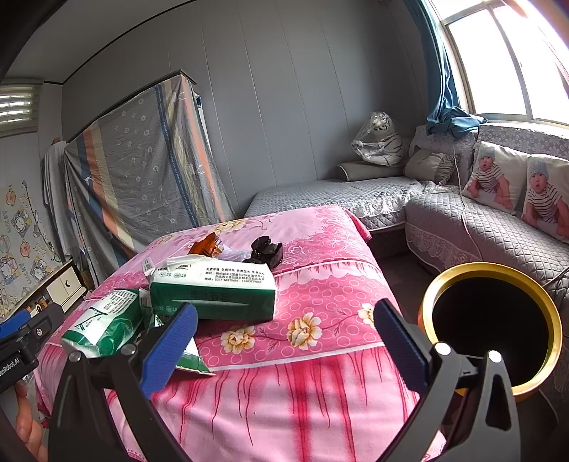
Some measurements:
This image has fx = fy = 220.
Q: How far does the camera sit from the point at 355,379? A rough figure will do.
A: Close to 16 centimetres.
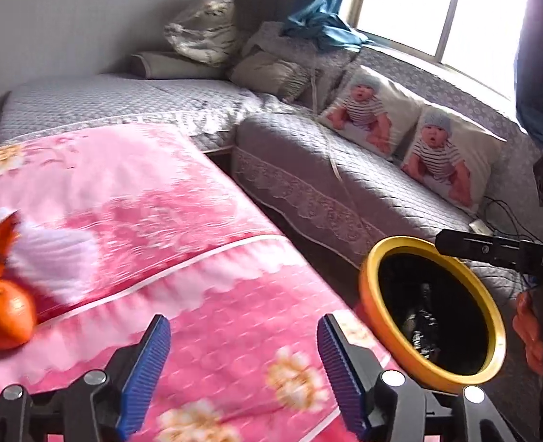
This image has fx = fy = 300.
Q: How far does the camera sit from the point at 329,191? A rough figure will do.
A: Close to 95 centimetres.
